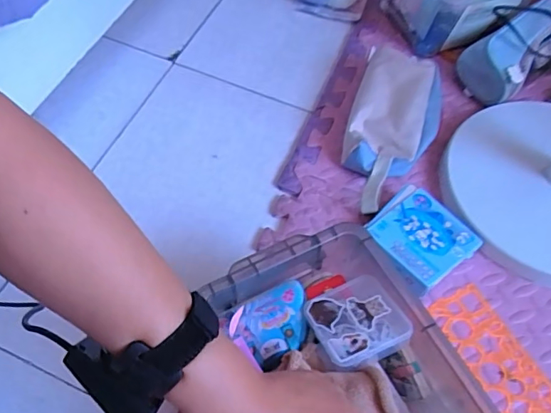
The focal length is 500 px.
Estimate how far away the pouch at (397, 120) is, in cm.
68.5
